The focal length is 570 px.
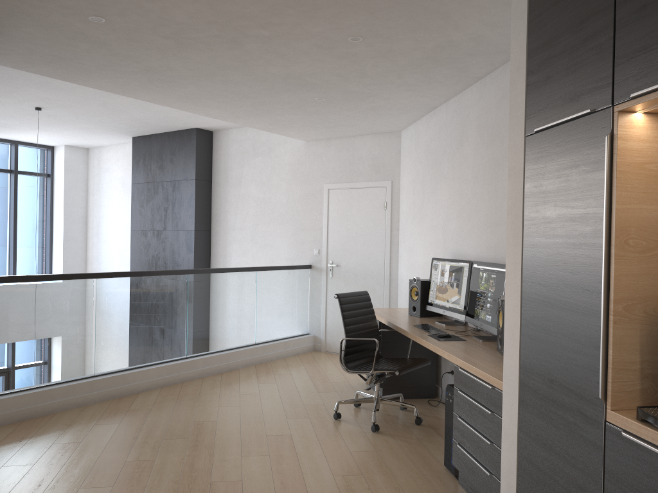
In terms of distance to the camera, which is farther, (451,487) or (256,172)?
(256,172)

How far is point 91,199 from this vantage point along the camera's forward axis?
10.2 metres

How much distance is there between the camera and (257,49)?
3.85m

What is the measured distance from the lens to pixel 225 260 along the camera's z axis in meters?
8.25

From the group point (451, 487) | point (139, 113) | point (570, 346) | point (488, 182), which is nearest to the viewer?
point (570, 346)

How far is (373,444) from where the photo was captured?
3.97 meters

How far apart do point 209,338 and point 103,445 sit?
217 cm

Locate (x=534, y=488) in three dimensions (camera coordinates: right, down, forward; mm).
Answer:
(876, 1035, 2431)

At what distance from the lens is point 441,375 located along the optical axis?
5.18 m

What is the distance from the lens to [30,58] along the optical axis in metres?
4.16

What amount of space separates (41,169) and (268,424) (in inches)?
310

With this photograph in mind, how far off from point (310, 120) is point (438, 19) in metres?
2.93

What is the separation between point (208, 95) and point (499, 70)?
2.52 m

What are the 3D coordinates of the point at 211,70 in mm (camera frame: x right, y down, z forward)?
(-901, -1347, 4353)

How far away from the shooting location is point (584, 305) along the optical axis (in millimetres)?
2106

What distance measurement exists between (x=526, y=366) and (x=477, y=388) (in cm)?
55

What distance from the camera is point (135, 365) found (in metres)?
5.24

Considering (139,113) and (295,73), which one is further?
(139,113)

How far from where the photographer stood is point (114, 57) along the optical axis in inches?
161

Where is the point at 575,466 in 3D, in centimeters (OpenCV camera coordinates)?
(93, 83, 214)

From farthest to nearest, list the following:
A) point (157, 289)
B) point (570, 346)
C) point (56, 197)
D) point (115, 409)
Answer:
1. point (56, 197)
2. point (157, 289)
3. point (115, 409)
4. point (570, 346)

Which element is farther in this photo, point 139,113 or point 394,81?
point 139,113

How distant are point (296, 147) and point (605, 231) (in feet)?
19.1
